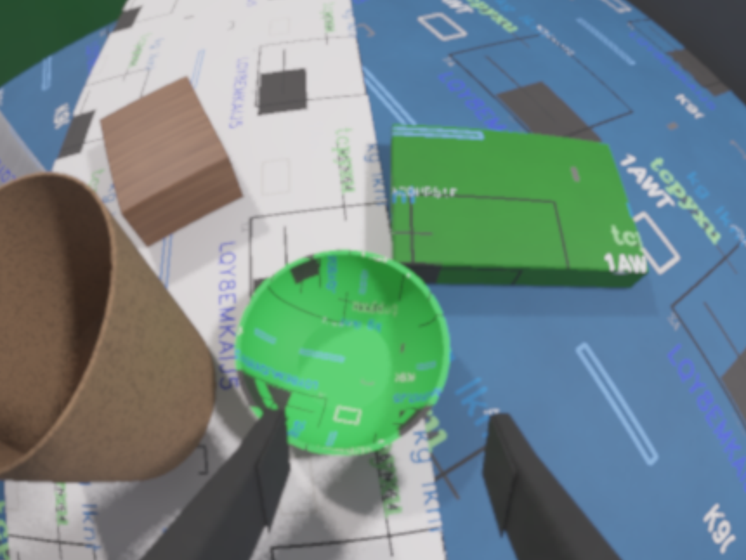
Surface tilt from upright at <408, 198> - 90 deg
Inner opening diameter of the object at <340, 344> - 3.1 inches
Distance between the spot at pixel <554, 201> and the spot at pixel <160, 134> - 8.3 inches
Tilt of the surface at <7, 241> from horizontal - 88 deg
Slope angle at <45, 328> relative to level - 86 deg
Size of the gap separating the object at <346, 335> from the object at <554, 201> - 0.2 inches
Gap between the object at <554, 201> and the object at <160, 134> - 3.2 inches
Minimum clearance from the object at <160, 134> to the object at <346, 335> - 2.7 inches
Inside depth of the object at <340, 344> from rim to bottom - 1.1 inches
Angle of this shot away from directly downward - 26 deg
